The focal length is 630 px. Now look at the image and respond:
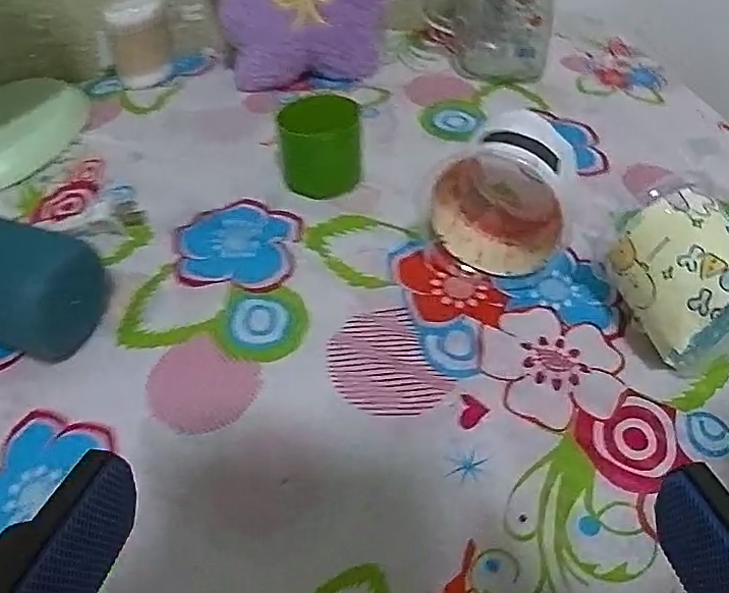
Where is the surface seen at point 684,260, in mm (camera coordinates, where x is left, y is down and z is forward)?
(-138, -15, 245)

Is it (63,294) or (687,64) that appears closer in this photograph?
(63,294)

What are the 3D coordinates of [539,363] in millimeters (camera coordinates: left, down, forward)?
(-80, 31, 280)

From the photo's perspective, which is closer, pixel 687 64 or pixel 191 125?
pixel 191 125

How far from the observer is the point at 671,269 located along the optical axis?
24.8 cm

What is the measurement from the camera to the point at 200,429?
264 mm

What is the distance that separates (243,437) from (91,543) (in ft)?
0.55

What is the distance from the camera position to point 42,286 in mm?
266

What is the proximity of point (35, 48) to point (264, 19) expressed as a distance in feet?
0.79

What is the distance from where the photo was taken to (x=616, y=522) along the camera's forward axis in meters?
0.22

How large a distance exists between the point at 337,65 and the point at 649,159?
250 millimetres

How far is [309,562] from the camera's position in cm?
22.0

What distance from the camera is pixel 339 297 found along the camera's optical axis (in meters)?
0.32

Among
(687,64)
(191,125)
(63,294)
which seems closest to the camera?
(63,294)

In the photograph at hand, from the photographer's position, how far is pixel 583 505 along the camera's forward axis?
22.9 centimetres

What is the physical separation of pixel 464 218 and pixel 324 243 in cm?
7.9

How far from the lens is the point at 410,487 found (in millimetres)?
240

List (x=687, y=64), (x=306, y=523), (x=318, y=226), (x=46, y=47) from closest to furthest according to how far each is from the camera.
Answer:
(x=306, y=523)
(x=318, y=226)
(x=46, y=47)
(x=687, y=64)

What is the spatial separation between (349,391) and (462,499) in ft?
0.23

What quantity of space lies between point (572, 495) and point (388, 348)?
10.8 centimetres

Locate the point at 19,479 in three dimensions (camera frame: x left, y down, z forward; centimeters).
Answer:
(15.6, 8.3, 24.4)

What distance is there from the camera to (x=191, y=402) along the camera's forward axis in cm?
27.3
